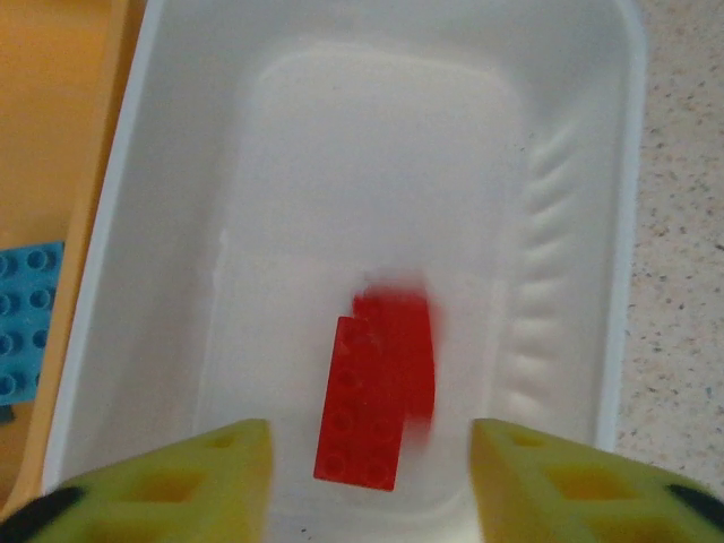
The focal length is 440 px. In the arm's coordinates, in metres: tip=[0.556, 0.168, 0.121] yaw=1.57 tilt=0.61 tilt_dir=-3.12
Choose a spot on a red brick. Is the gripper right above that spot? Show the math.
Red brick: pixel (398, 345)
Spot straight below the gripper: (373, 397)
Gap right in the image: about 0.010 m
Gap up in the image: about 0.020 m
Image right, in the arm's axes = (cos(yaw), sin(yaw)) = (cos(1.57), sin(1.57)) = (0.001, 1.000)
Image up, in the arm's axes = (-sin(yaw), cos(yaw)) = (-1.000, 0.001)
Move = gap right * image right + gap up * image up = 0.010 * (0.001, 1.000) + 0.020 * (-1.000, 0.001) = (-0.020, 0.010) m
Target = tip + move = (0.556, 0.168) + (-0.020, 0.010) = (0.536, 0.178) m
Distance to move = sqrt((-0.020)^2 + 0.010^2) = 0.022 m
Lined up (within 0.02 m)? 0.022 >= 0.02, so no
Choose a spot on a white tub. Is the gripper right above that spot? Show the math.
White tub: pixel (566, 136)
Spot straight below the gripper: (373, 397)
Gap right in the image: about 0.078 m
Gap up in the image: about 0.101 m
Image right, in the arm's axes = (cos(yaw), sin(yaw)) = (cos(1.57), sin(1.57)) = (0.001, 1.000)
Image up, in the arm's axes = (-sin(yaw), cos(yaw)) = (-1.000, 0.001)
Move = gap right * image right + gap up * image up = 0.078 * (0.001, 1.000) + 0.101 * (-1.000, 0.001) = (-0.101, 0.078) m
Target = tip + move = (0.556, 0.168) + (-0.101, 0.078) = (0.455, 0.246) m
Distance to move = sqrt((-0.101)^2 + 0.078^2) = 0.128 m
Lined up (within 0.02 m)? 0.128 >= 0.02, so no
